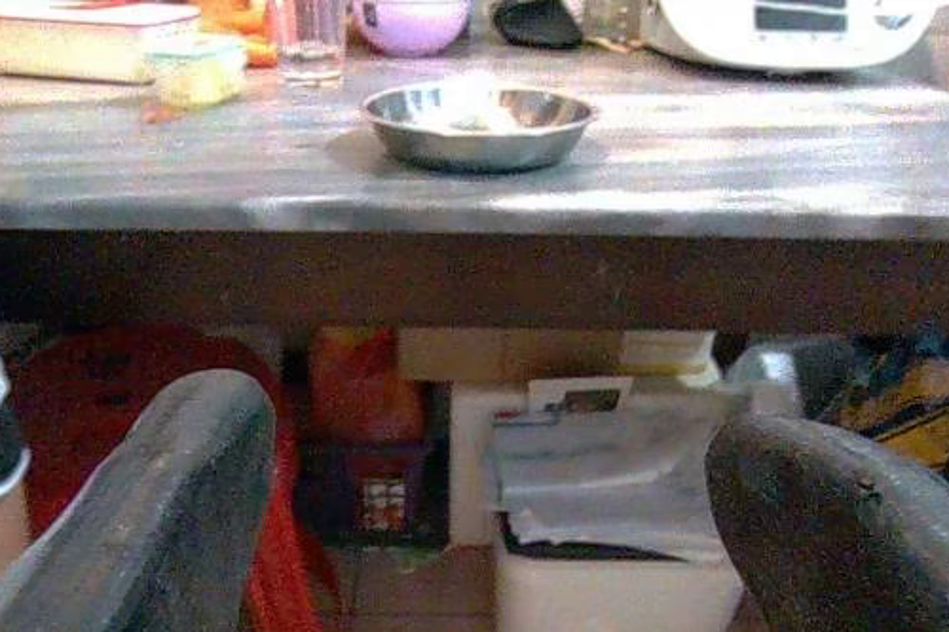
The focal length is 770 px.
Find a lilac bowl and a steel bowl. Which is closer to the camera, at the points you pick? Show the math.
Lilac bowl: pixel (403, 19), depth ≈ 85.0 cm
Steel bowl: pixel (484, 141), depth ≈ 46.9 cm
Comparison: 46.9 < 85.0
Answer: steel bowl
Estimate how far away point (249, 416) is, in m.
0.093
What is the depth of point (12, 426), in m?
0.439
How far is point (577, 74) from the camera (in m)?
0.807
